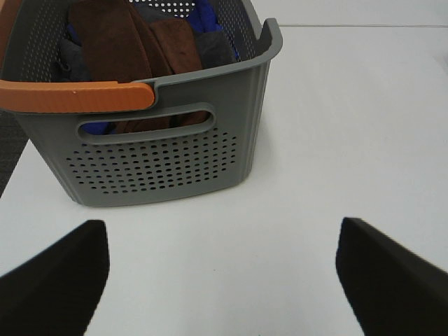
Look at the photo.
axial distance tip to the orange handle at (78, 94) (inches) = 6.3
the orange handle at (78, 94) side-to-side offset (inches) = 4.2 left
